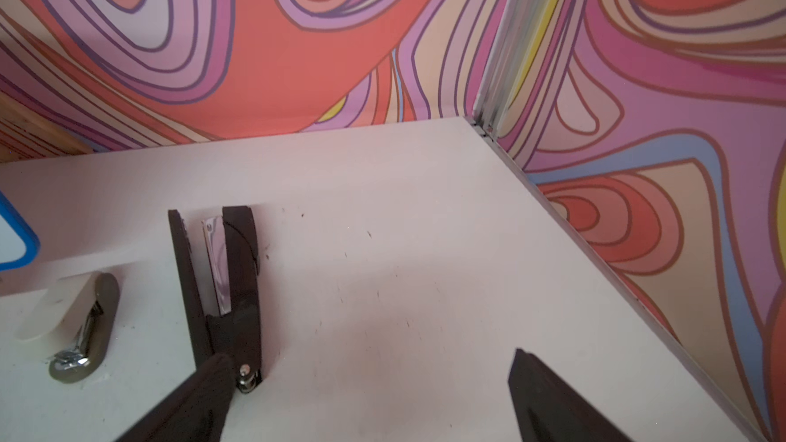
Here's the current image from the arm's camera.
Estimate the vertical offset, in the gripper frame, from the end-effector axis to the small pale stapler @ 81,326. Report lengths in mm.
73mm down
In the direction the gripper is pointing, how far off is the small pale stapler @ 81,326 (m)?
~0.080m
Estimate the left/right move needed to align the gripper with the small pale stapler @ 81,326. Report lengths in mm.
200mm left
